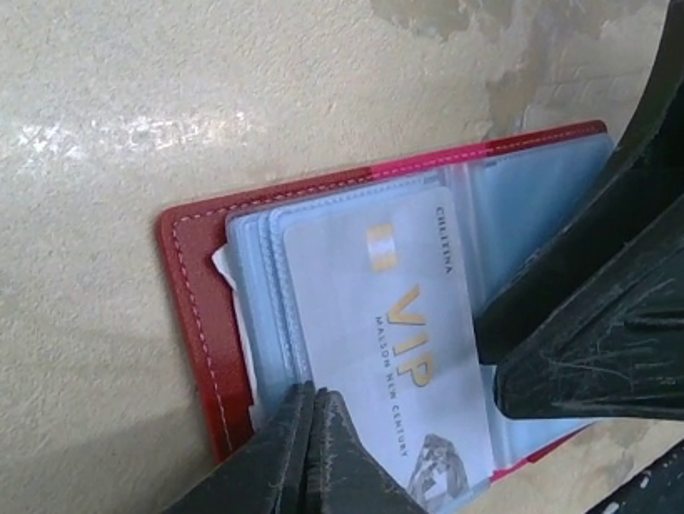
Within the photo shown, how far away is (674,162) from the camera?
17.7cm

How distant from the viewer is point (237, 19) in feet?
0.496

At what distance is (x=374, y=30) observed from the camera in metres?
0.174

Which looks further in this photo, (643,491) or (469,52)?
(643,491)

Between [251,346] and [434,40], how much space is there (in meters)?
0.101

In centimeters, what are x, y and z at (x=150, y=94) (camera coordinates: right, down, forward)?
(-4.0, -3.4, 14.0)

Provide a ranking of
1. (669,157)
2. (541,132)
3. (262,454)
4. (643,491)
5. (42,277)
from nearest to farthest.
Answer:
(262,454) < (42,277) < (669,157) < (541,132) < (643,491)

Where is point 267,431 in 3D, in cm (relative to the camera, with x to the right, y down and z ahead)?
(-1.3, 3.1, 11.3)

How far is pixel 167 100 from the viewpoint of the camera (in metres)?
0.142

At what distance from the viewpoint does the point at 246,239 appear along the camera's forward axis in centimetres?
14.4

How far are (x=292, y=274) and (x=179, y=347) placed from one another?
0.098 ft

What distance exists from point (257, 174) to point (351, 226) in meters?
0.025

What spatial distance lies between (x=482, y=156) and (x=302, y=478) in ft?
0.410

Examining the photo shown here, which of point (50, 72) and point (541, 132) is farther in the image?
point (541, 132)

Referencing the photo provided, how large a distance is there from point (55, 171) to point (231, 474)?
0.240 feet

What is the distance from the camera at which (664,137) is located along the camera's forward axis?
0.578 ft

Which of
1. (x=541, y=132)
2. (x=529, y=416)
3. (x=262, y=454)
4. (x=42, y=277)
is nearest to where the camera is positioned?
(x=262, y=454)

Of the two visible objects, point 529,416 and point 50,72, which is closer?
point 50,72

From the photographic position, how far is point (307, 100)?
162 mm

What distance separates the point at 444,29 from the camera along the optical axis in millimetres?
188

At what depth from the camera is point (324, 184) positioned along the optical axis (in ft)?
0.536

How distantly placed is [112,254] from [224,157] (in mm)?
33

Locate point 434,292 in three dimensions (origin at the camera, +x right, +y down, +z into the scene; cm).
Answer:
(2.4, 1.0, 17.0)
